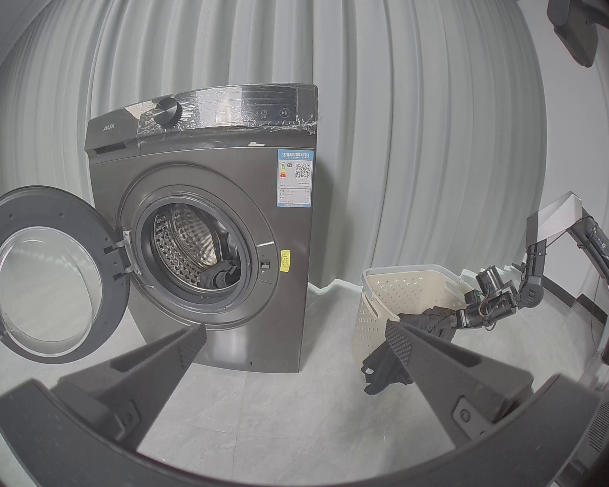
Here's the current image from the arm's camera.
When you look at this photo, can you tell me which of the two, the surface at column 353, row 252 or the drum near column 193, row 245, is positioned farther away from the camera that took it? The surface at column 353, row 252.
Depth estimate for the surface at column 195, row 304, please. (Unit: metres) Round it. ~0.48 metres.
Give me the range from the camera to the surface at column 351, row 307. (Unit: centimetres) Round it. ~98 centimetres.
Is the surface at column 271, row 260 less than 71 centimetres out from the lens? Yes.
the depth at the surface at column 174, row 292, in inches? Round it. ~19 inches.
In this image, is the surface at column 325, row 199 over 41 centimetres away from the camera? Yes.
